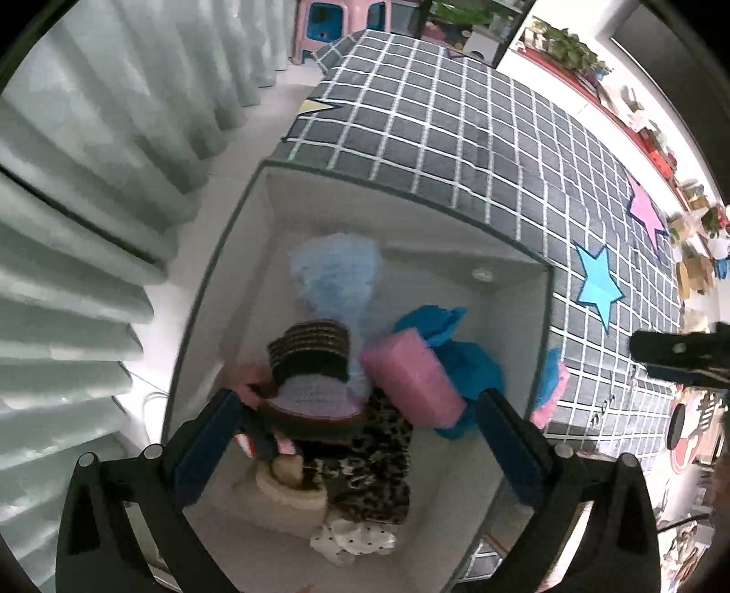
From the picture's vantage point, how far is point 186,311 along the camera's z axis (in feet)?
2.458

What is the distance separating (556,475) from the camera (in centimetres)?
5.3

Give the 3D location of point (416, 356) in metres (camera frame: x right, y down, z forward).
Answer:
(0.035, 0.027, 0.164)

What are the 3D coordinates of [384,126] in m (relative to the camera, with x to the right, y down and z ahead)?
(0.029, -0.207, 0.266)

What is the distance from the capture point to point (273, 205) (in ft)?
0.629

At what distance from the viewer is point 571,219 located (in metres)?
0.282

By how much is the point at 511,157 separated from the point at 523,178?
3.3 cm

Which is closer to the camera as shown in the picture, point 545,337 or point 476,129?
point 545,337

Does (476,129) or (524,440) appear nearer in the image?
(524,440)

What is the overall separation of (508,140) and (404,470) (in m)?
0.405

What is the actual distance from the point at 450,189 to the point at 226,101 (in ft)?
3.026

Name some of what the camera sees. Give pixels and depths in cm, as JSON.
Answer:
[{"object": "leopard-print fabric", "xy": [379, 452], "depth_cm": 18.2}, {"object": "pink foam block", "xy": [411, 379], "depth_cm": 16.1}, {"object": "blue cloth", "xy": [470, 361], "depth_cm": 18.9}, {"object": "open white storage box", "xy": [543, 292], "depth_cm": 16.1}, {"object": "grey rug", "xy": [456, 151], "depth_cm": 27.2}, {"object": "striped knitted hat", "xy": [310, 351], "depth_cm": 15.9}]

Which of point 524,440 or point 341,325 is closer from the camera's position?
point 524,440

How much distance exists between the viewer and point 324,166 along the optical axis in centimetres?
25.1

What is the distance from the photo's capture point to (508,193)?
0.894 feet

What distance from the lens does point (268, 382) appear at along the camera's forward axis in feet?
0.600

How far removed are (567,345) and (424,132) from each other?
11.69 inches

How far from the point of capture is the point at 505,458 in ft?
0.249
